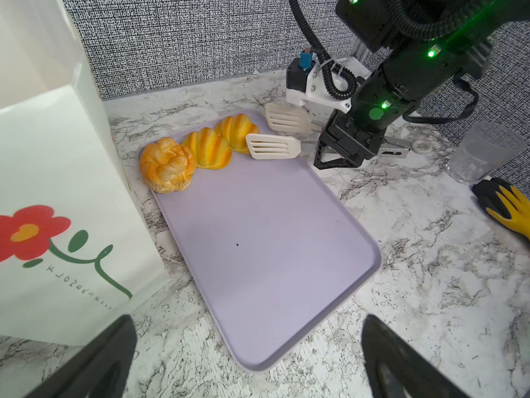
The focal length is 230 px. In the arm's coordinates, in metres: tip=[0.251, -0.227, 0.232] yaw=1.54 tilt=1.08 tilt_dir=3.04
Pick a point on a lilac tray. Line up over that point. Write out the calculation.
Lilac tray: pixel (281, 254)
Where the gripper would land: (218, 351)
Offset right in the picture ≈ 0.087 m
Offset up in the picture ≈ 0.115 m
Picture right, in the arm's axes = (cos(yaw), sin(yaw)) = (cos(1.54), sin(1.54)) = (0.031, 1.000)
Picture up, in the arm's axes = (-sin(yaw), cos(yaw)) = (-1.000, 0.031)
Move = offset right × picture right + offset up × picture up = 0.087 × (0.031, 1.000) + 0.115 × (-1.000, 0.031) = (-0.112, 0.091) m
Goal = tip + move = (0.251, -0.227) + (-0.112, 0.091) = (0.139, -0.136) m
Distance to move = √((-0.112)² + 0.091²) = 0.144 m
Already lined up (within 0.02 m)? 0.144 ≥ 0.02, so no
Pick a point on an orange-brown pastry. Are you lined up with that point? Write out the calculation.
Orange-brown pastry: pixel (168, 162)
Where the gripper would land: (218, 351)
Offset right in the picture ≈ -0.092 m
Offset up in the picture ≈ 0.226 m
Picture right, in the arm's axes = (cos(yaw), sin(yaw)) = (cos(1.54), sin(1.54)) = (0.031, 1.000)
Picture up, in the arm's axes = (-sin(yaw), cos(yaw)) = (-1.000, 0.031)
Move = offset right × picture right + offset up × picture up = -0.092 × (0.031, 1.000) + 0.226 × (-1.000, 0.031) = (-0.229, -0.085) m
Goal = tip + move = (0.251, -0.227) + (-0.229, -0.085) = (0.022, -0.312) m
Distance to move = √((-0.229)² + (-0.085)²) = 0.244 m
Lined up (within 0.02 m)? 0.244 ≥ 0.02, so no
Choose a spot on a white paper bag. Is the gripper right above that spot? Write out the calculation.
White paper bag: pixel (32, 258)
Where the gripper would land: (218, 351)
Offset right in the picture ≈ -0.117 m
Offset up in the picture ≈ 0.034 m
Picture right, in the arm's axes = (cos(yaw), sin(yaw)) = (cos(1.54), sin(1.54)) = (0.031, 1.000)
Picture up, in the arm's axes = (-sin(yaw), cos(yaw)) = (-1.000, 0.031)
Move = offset right × picture right + offset up × picture up = -0.117 × (0.031, 1.000) + 0.034 × (-1.000, 0.031) = (-0.038, -0.116) m
Goal = tip + move = (0.251, -0.227) + (-0.038, -0.116) = (0.213, -0.343) m
Distance to move = √((-0.038)² + (-0.116)²) = 0.122 m
Lined up (within 0.02 m)? 0.122 ≥ 0.02, so no
